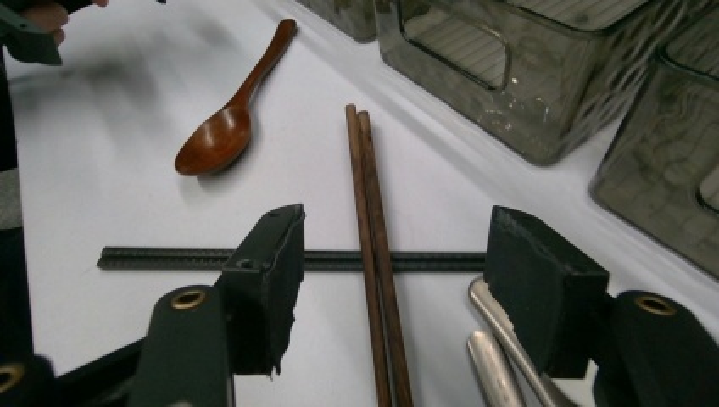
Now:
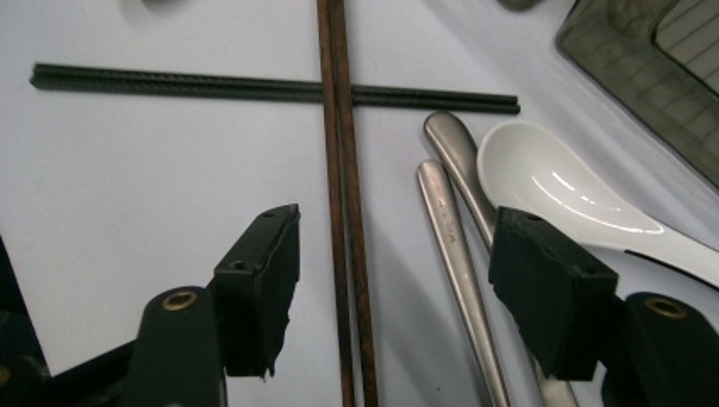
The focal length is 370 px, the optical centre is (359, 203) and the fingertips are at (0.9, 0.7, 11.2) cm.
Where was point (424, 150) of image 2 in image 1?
[473, 318]
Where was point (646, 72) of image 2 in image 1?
[696, 220]
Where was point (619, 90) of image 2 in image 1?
[674, 240]
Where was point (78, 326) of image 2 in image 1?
out of view
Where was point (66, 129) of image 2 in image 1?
[121, 309]
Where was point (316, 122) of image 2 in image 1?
[357, 292]
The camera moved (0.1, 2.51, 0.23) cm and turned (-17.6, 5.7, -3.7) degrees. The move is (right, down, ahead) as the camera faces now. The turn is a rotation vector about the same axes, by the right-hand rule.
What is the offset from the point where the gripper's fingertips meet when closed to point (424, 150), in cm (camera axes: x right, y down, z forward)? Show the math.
In image 1: (473, 318)
Lens distortion: small
Corrected for the turn = (473, 318) rotated by (17.6, -5.7, 3.7) degrees = (426, 205)
Shift in y = 205 - 150 = 55 px
Pixels from centre = 205 - 203 = 2 px
Depth = (focal length * move down - pixels from centre * move ahead) / shift = (370 * 2.51 - 2 * 0.23) / 55 = (928.7 - 0.46) / 55 = 928.24 / 55 = 16.9 cm
Right of the camera = (x - centre x) * depth / focal length = (424 - 359) * 16.9 / 370 = 3.0 cm
Down from the camera = (y - centre y) * depth / focal length = (150 - 203) * 16.9 / 370 = -2.4 cm
Offset = (right, down, depth) - fingertips = (3.0, -2.4, 16.9) - (0.9, 0.7, 11.2) = (2.1, -3.1, 5.7) cm
Between the fingers? no
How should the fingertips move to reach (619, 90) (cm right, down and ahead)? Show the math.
In image 1: (674, 240)
Lens distortion: small
Corrected for the turn = (674, 240) rotated by (17.6, -5.7, 3.7) degrees = (618, 145)
Shift in y = 145 - 90 = 55 px
Pixels from centre = 145 - 203 = -58 px
Depth = (focal length * move down - pixels from centre * move ahead) / shift = (370 * 2.51 - (-58) * 0.23) / 55 = (928.7 - (-13.34)) / 55 = 942.04 / 55 = 17.1 cm
Right of the camera ~ 12.2 cm
Down from the camera ~ -5.3 cm
Offset = (right, down, depth) - fingertips = (12.2, -5.3, 17.1) - (0.9, 0.7, 11.2) = (11.3, -6.0, 5.9) cm
Between the fingers? no
